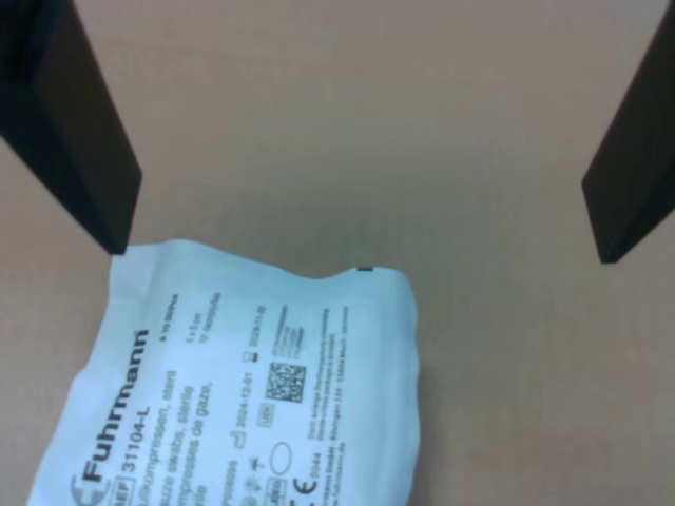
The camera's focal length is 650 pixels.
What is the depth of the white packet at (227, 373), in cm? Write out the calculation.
Actual size: about 8.2 cm
Edges: (79, 373), (417, 373)
Apparent size = 417 - 79 = 338 px
Depth = focal length * actual size / apparent size = 650 * 8.2 / 338 = 15.8 cm
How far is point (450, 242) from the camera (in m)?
0.206
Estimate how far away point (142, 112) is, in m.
0.223
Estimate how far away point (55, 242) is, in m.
0.198
